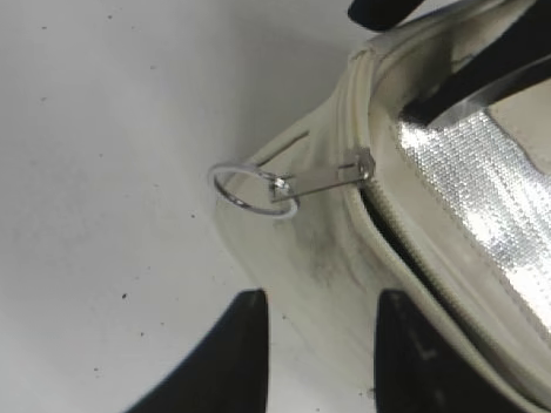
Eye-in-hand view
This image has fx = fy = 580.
I'm trying to tell which is farther from the camera, pixel (81, 47) or pixel (309, 281).
Answer: Pixel (81, 47).
I'm trying to tell which is farther from the camera, pixel (338, 20) or pixel (55, 56).
Answer: Pixel (338, 20).
Give me the depth of pixel (125, 147). [cm]
Answer: 28.2 cm.
Camera distance of pixel (68, 304)? [cm]
Answer: 26.1 cm.
What depth would a depth sensor at the camera report for pixel (105, 338)? [cm]
Answer: 26.4 cm.
How far apart, point to point, are pixel (105, 338) and pixel (81, 47)? [cm]
Answer: 13.7 cm.
